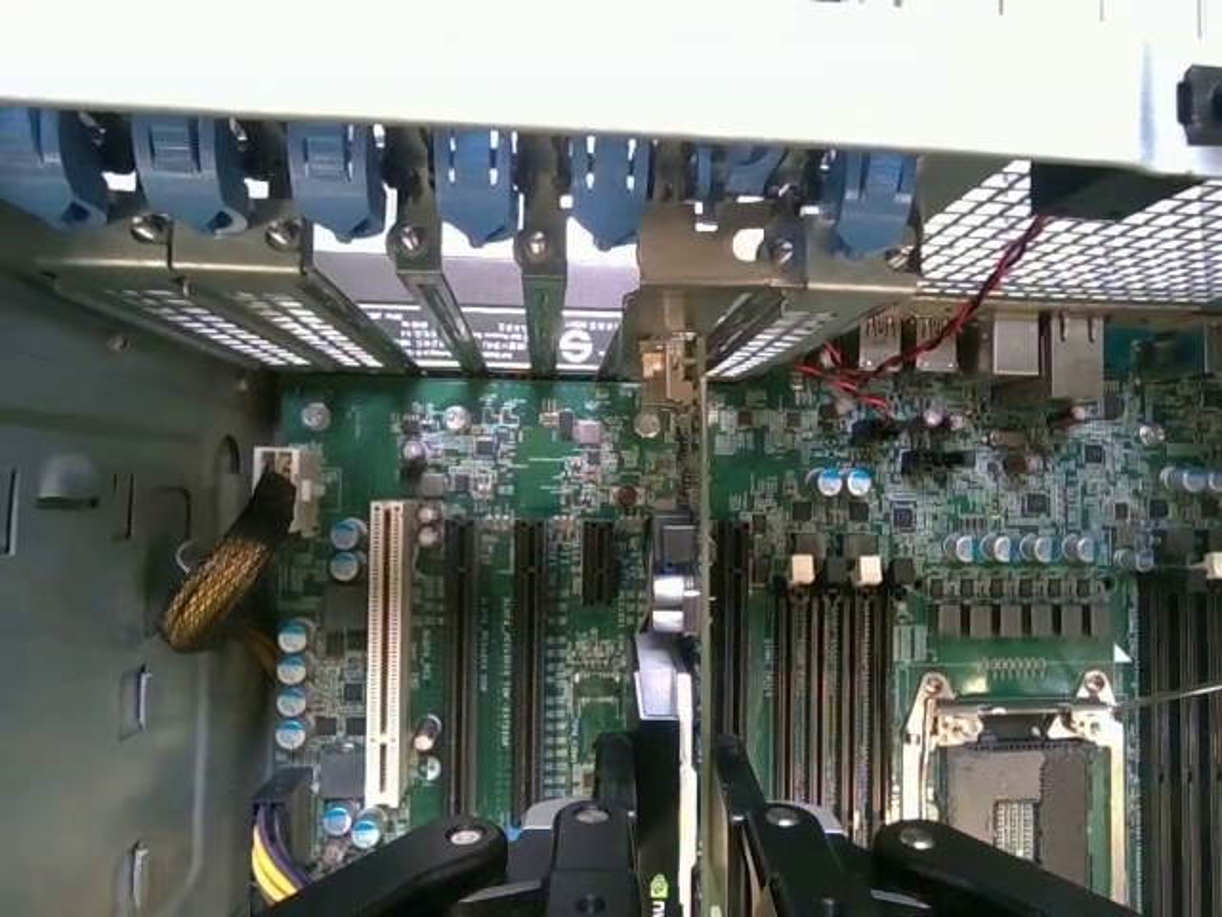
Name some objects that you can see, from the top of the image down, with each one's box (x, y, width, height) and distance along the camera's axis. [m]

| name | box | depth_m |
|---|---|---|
| blue plastic latch | [0, 107, 109, 122] | 0.103 |
| blue plastic latch | [132, 115, 118, 120] | 0.105 |
| blue plastic latch | [286, 122, 100, 121] | 0.108 |
| blue plastic latch | [433, 130, 84, 116] | 0.111 |
| blue plastic latch | [569, 138, 82, 112] | 0.112 |
| blue plastic latch | [825, 151, 91, 107] | 0.114 |
| green motherboard | [277, 373, 945, 525] | 0.240 |
| blue silver capacitor | [844, 468, 29, 31] | 0.232 |
| blue silver capacitor | [806, 468, 38, 31] | 0.232 |
| white PCI slot | [365, 501, 49, 307] | 0.217 |
| blue silver capacitor | [328, 518, 41, 34] | 0.222 |
| black PCIe slot | [512, 520, 36, 300] | 0.229 |
| black PCIe slot | [443, 520, 36, 294] | 0.227 |
| black RAM slot | [580, 520, 39, 86] | 0.230 |
| black PCIe slot | [712, 522, 38, 215] | 0.232 |
| blue silver capacitor | [328, 550, 39, 33] | 0.221 |
| black PCIe slot | [771, 577, 29, 222] | 0.235 |
| black RAM slot | [1138, 577, 84, 338] | 0.244 |
| blue silver capacitor | [277, 617, 38, 36] | 0.217 |
| blue silver capacitor | [275, 682, 36, 36] | 0.215 |

